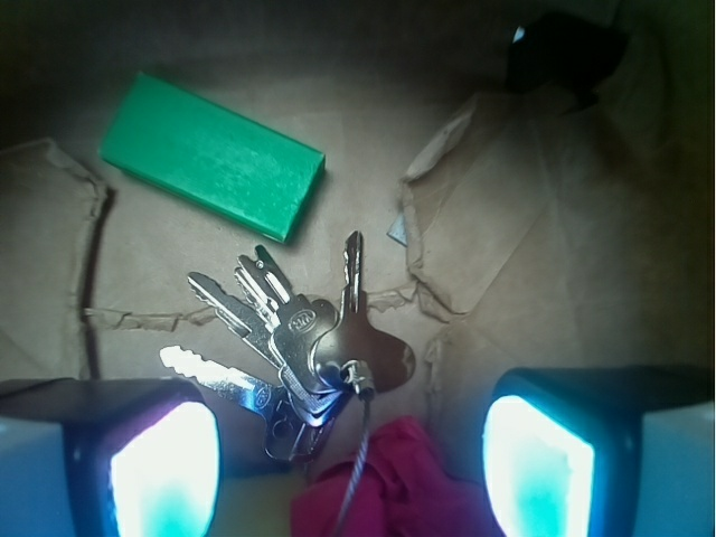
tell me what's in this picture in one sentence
a bunch of silver keys on a wire loop lies on torn brown paper or cardboard, near a green block and some pinkish-red cloth, with two glowing gripper fingers at the bottom edges.

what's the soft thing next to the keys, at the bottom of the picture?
a pinkish-red cloth

Could you estimate how far the green block at (212, 157) is from the camera, in inches?
4.1

What's the distance to the keys at (298, 341) from the camera position, in inches?
4.5

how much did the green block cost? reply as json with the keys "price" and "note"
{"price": null, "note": "can't tell the price from a photo"}

Tell me how far into the scene the point at (342, 401) sits, measured from the camera. (in inches)
4.4

What's the camera depth reading for the red cloth at (386, 488), in inches?
3.1

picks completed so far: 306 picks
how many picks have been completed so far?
306 picks

